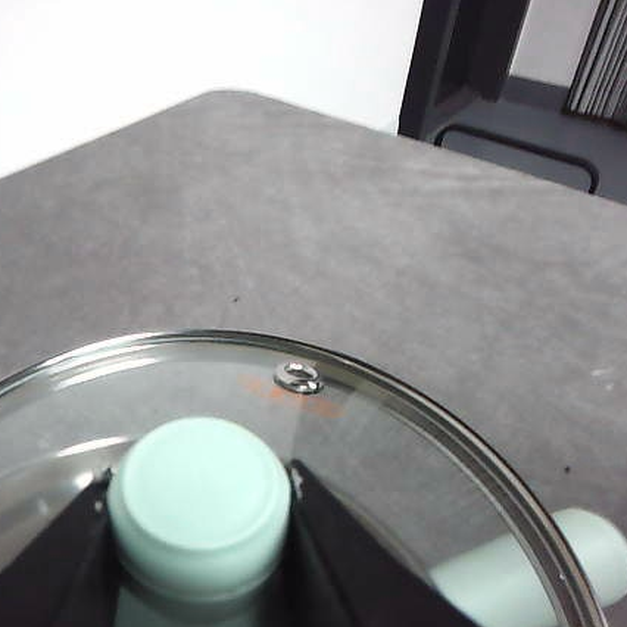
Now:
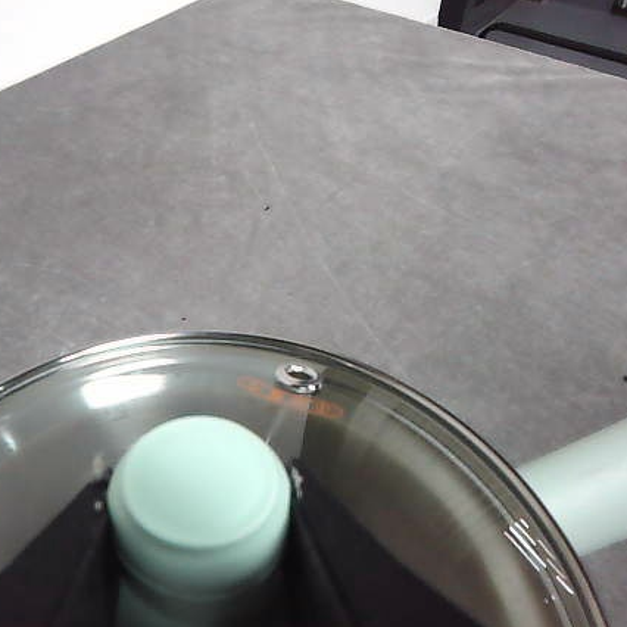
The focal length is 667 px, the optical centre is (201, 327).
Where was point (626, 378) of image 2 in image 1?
[567, 470]
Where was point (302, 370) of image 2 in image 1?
moved
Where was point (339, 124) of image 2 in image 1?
[303, 222]
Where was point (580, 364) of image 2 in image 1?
[525, 454]
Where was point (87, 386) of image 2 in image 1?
moved
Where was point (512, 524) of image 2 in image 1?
hidden
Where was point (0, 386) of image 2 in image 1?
moved
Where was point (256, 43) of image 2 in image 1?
[228, 145]
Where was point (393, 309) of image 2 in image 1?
hidden
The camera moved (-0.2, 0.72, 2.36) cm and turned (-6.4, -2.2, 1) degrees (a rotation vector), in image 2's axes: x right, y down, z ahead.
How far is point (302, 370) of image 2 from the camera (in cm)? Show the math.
Match in image 1: it moved, so can't triangulate
Estimated depth ≈ 19.5 cm
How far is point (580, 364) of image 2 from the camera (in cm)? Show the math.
Match in image 1: (525, 454)
Lens distortion: small
With the camera's turn undone = (525, 454) rotated by (6.4, 2.2, -1) degrees = (554, 374)
Disparity in x = 554 − 580 = -26 px
Pixels from centre = 554 − 201 = 353 px
Depth = (focal length × move right − pixels from centre × move ahead) ÷ disparity = (667 × (-0.2) − 353 × 2.36) ÷ (-26) = (-133.4 − 833.08) ÷ (-26) = -966.48 ÷ (-26) = 37.2 cm
